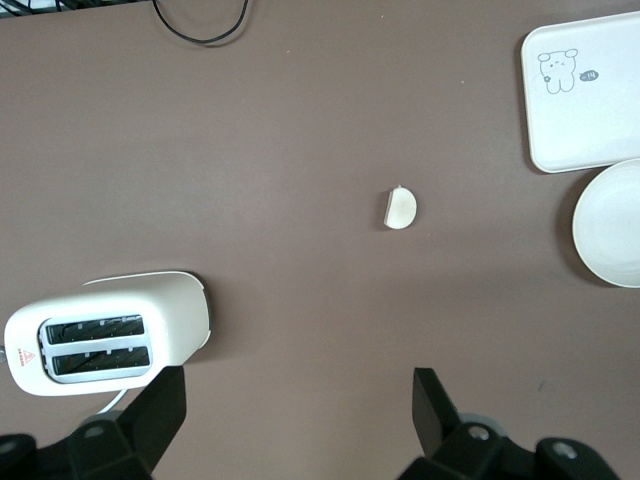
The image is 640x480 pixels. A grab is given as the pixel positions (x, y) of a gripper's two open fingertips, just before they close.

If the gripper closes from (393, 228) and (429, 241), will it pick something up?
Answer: No

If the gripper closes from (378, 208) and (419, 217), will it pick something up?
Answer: Yes

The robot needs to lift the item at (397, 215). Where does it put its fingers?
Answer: [[380, 205], [419, 213]]

